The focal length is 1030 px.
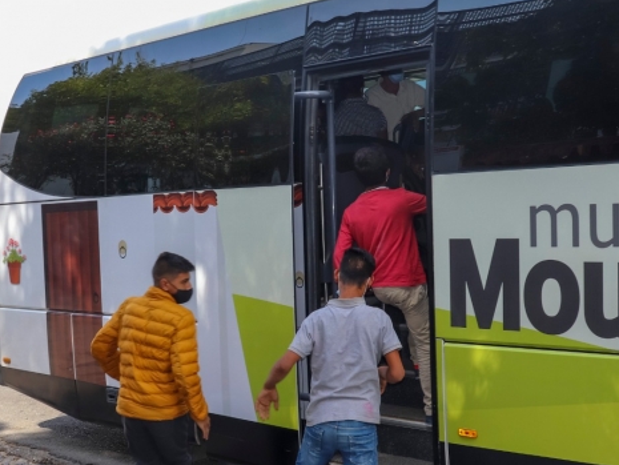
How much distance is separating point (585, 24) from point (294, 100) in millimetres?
1935

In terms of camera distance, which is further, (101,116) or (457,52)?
(101,116)

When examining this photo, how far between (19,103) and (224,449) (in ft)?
12.8

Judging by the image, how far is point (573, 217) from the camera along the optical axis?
4996 millimetres

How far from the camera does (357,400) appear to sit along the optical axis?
202 inches

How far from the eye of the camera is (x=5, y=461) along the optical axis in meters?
8.38

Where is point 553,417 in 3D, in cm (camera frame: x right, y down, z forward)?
(119, 91, 508)

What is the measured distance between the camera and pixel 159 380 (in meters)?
5.58

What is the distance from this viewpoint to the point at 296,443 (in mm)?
6341

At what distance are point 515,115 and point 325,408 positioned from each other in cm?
176

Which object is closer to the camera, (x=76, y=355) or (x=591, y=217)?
(x=591, y=217)

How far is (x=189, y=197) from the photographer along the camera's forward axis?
7.07 m

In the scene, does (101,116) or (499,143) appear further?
(101,116)

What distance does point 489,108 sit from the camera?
213 inches

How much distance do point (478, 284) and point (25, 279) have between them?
4788 millimetres

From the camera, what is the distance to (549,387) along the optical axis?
508 centimetres

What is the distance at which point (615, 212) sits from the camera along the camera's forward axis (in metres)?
4.85

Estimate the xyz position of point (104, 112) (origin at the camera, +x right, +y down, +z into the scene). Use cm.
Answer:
(-159, -93, 793)

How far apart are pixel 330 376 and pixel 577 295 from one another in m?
1.25

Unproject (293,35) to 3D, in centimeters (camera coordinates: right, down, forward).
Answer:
(-10, -122, 647)

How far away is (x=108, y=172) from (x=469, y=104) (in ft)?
10.9

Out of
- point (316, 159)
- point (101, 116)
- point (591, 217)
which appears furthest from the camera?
point (101, 116)

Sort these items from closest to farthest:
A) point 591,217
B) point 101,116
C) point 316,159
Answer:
1. point 591,217
2. point 316,159
3. point 101,116
